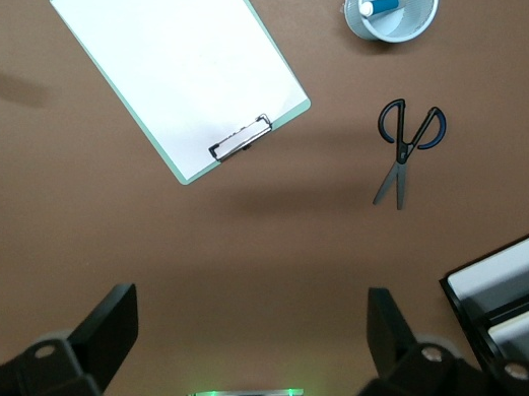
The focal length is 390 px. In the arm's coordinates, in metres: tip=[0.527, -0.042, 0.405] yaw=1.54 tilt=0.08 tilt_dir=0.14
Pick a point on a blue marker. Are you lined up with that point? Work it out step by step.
Blue marker: at (381, 5)
Going straight down, the gripper lands at: (266, 139)
Gap right in the image ≈ 0.141 m
Gap up in the image ≈ 0.170 m
Image right, in the arm's axes = (cos(yaw), sin(yaw)) = (cos(1.54), sin(1.54)) = (0.031, 1.000)
Image up, in the arm's axes = (-sin(yaw), cos(yaw)) = (-1.000, 0.031)
Move = gap right * image right + gap up * image up = 0.141 * (0.031, 1.000) + 0.170 * (-1.000, 0.031) = (-0.166, 0.146) m
Target = tip + move = (0.527, -0.042) + (-0.166, 0.146) = (0.361, 0.104) m
Length of the move = sqrt((-0.166)^2 + 0.146^2) = 0.221 m
Lined up (within 0.02 m)? 0.221 >= 0.02, so no
